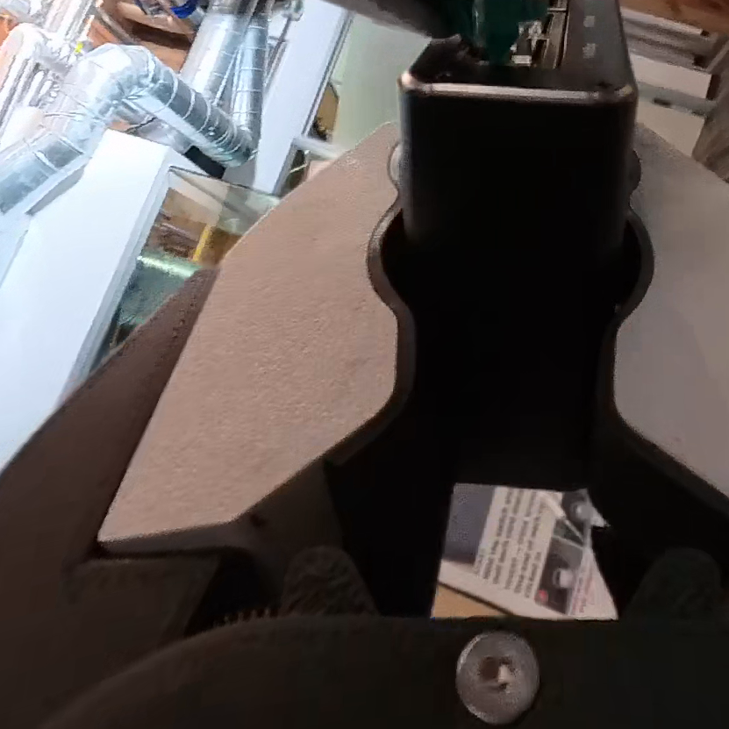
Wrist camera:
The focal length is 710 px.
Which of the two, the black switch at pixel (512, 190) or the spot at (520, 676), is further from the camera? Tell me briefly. That would be the black switch at pixel (512, 190).
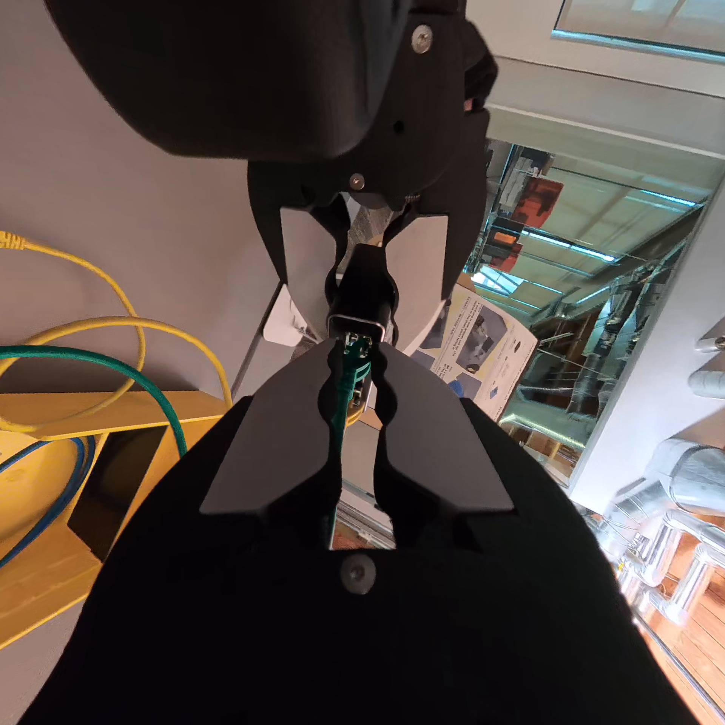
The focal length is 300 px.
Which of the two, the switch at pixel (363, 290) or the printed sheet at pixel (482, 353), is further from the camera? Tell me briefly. That would be the printed sheet.
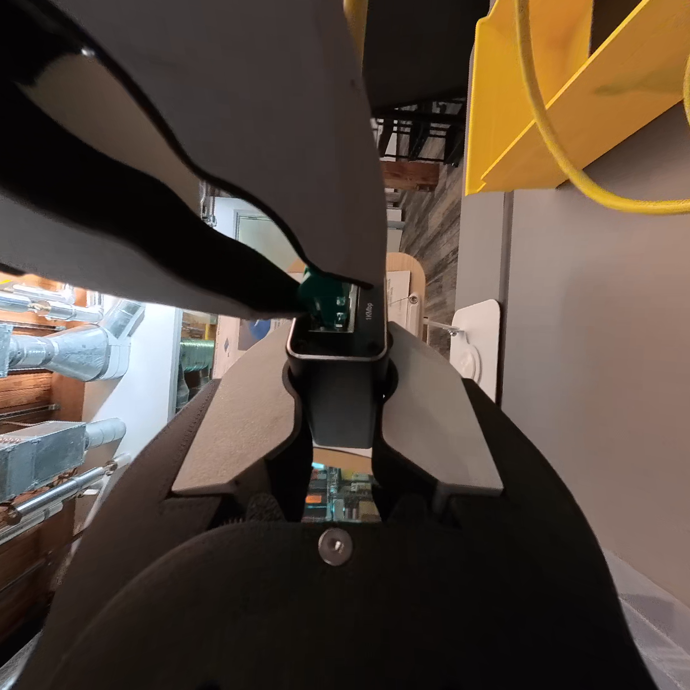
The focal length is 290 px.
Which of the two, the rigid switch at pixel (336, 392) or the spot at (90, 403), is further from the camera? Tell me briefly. That would be the spot at (90, 403).
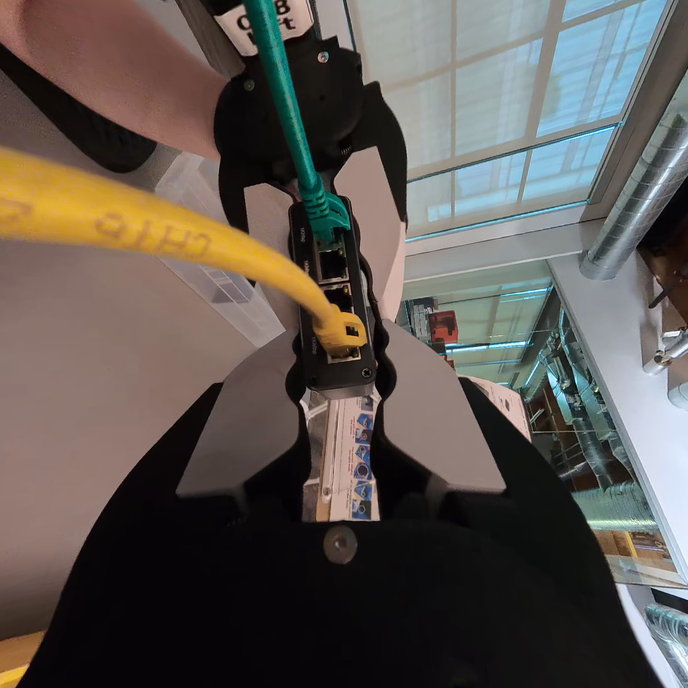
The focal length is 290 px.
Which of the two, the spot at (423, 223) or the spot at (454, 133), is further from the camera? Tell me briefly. That would be the spot at (423, 223).
